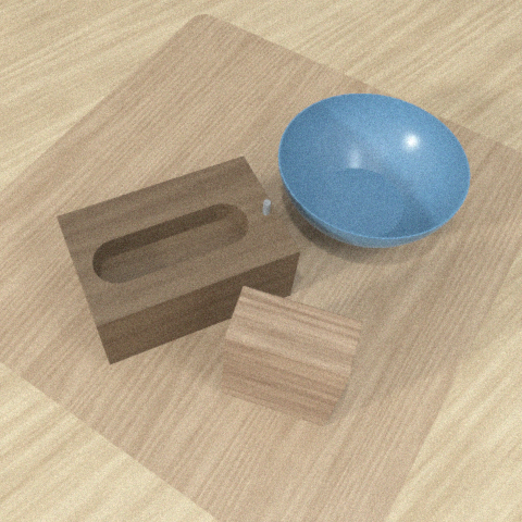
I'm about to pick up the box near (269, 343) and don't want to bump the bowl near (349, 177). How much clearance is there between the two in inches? 3.2 inches.
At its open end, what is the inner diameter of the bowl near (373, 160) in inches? 5.5 inches.
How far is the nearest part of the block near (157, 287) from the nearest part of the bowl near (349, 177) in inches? 0.7 inches.
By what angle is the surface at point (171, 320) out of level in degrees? 90°.
